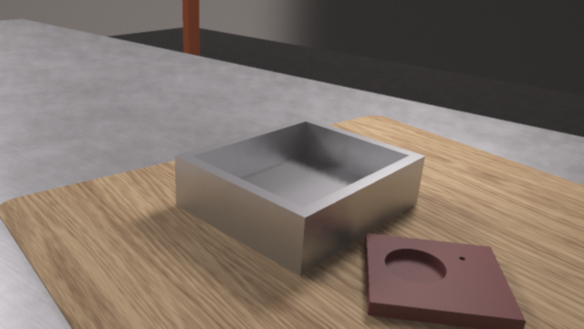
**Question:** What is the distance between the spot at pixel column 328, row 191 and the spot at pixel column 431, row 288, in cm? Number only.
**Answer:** 13.3

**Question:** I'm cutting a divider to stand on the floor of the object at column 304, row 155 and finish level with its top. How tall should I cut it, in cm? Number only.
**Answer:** 3.2

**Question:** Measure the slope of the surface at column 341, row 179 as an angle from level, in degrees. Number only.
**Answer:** 0

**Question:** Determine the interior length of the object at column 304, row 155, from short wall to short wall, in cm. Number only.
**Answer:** 13.0

